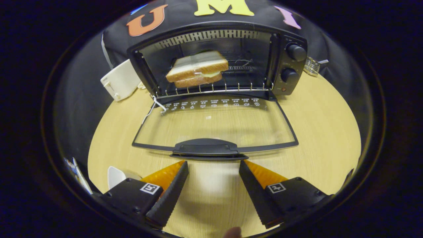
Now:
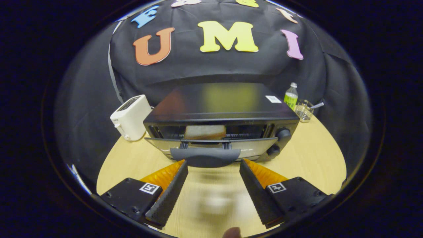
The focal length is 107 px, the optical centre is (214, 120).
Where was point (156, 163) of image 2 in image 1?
[144, 116]
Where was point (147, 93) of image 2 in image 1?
hidden
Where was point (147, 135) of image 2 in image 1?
[139, 92]
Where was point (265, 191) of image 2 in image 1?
on the gripper
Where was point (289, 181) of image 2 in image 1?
on the gripper
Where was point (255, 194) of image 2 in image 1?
on the gripper
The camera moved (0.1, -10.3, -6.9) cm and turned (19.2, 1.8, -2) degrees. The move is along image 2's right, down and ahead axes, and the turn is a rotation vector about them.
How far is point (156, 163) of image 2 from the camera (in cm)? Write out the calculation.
In image 1: (144, 116)
Lens distortion: too large to triangulate
Depth: about 28.4 cm
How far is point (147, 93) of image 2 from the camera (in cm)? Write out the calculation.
In image 1: hidden, so can't triangulate
Depth: about 64.7 cm
